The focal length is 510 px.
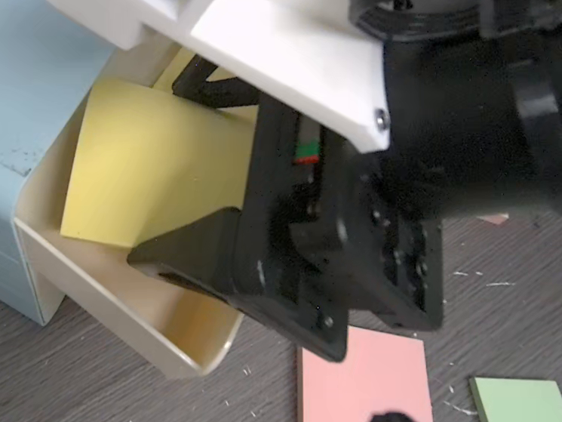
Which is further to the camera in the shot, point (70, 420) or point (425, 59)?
point (70, 420)

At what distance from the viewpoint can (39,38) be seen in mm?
191

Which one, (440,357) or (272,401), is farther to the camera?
(440,357)

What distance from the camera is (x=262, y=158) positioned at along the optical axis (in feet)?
0.471

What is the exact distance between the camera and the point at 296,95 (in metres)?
0.129

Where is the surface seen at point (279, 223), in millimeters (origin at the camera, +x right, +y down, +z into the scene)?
(-1, 3, 141)

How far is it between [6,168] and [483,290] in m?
0.344

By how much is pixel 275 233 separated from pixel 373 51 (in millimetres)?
52

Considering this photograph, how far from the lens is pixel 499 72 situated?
0.441 ft

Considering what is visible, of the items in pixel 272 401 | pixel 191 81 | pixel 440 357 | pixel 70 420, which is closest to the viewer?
pixel 191 81

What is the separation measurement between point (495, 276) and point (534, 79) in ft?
1.030

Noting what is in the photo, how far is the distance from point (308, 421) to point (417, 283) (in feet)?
0.624

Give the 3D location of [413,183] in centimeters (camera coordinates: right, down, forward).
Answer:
(3.2, -0.7, 14.9)

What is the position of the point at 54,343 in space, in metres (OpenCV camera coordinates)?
(-0.138, 0.078, 0.297)

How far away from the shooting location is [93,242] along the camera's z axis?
0.183m

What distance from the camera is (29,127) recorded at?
173 mm

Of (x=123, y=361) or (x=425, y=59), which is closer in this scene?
(x=425, y=59)

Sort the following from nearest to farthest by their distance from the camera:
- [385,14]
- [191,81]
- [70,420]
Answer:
[385,14] < [191,81] < [70,420]

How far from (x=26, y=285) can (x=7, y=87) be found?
98 millimetres

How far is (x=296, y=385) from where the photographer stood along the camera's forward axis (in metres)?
0.341

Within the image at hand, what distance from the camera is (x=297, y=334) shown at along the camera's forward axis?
15.8 cm

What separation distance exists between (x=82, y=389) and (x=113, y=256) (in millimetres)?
132

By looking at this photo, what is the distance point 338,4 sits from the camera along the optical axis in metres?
0.136
